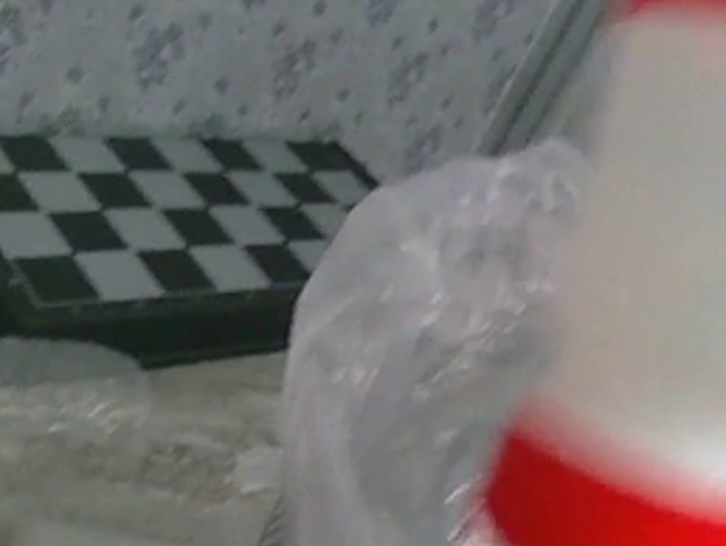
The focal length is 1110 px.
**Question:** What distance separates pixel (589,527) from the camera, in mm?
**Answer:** Approximately 117 mm

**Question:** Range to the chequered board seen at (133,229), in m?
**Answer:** Approximately 0.665 m

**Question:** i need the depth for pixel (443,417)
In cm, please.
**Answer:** Approximately 22.7 cm

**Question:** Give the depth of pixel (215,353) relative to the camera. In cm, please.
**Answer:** Approximately 65.8 cm

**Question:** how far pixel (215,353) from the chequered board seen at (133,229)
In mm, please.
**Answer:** Approximately 90 mm

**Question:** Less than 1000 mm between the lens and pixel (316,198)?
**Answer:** Yes

